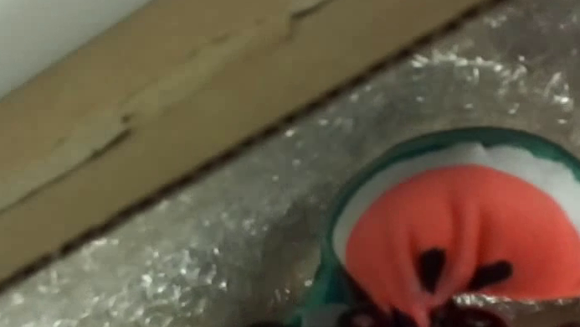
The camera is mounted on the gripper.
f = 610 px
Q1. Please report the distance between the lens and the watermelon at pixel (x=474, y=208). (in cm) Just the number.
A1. 14.3

